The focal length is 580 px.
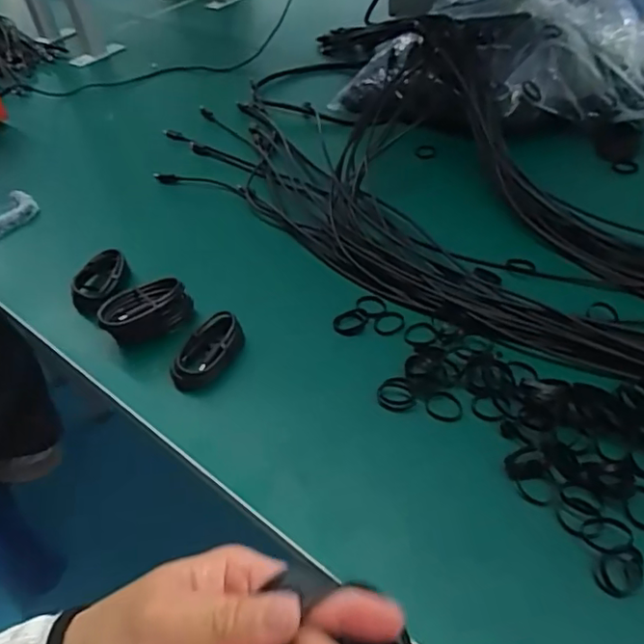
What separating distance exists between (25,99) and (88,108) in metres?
0.10

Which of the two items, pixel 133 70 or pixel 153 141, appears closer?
pixel 153 141

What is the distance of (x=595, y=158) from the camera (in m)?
0.65

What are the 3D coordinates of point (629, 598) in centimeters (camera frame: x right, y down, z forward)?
(17.4, 15.7, 32.6)

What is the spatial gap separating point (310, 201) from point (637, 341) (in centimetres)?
35.3

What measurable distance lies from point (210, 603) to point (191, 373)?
9.75 inches

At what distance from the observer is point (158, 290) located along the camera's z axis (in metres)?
0.50

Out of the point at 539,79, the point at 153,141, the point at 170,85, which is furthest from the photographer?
the point at 170,85

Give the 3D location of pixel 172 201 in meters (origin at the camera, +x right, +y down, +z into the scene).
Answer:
(-0.181, -0.146, 0.695)

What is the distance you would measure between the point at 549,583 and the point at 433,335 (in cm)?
20.3

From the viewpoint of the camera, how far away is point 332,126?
76.9cm

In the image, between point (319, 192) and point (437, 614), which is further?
point (319, 192)

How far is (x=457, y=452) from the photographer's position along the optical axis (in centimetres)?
40.4

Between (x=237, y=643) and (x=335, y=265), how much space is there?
382mm

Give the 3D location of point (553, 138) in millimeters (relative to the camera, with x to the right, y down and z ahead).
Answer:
(273, -216, 677)

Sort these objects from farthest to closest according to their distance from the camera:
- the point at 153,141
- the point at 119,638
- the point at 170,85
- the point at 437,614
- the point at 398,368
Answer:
1. the point at 170,85
2. the point at 153,141
3. the point at 398,368
4. the point at 437,614
5. the point at 119,638

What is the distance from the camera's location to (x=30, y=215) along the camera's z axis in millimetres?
656

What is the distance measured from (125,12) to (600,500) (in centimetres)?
125.5

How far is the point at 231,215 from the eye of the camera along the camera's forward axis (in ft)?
2.12

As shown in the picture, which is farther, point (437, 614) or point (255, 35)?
point (255, 35)

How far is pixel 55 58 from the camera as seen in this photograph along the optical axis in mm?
997

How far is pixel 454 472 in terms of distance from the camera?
0.40 meters

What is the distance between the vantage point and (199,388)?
0.46 metres
